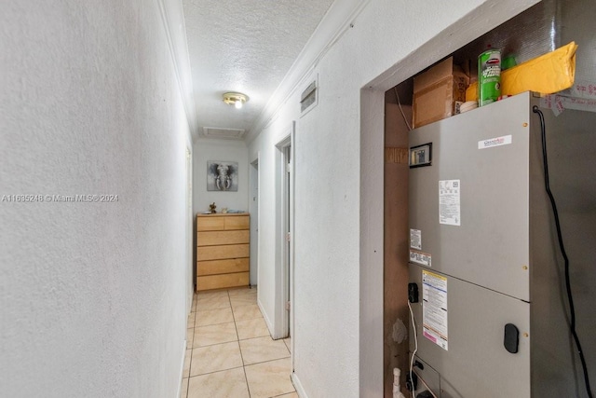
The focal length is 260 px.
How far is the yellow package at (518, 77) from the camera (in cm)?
88.8
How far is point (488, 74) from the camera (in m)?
1.002
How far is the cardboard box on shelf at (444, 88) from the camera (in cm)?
122.0
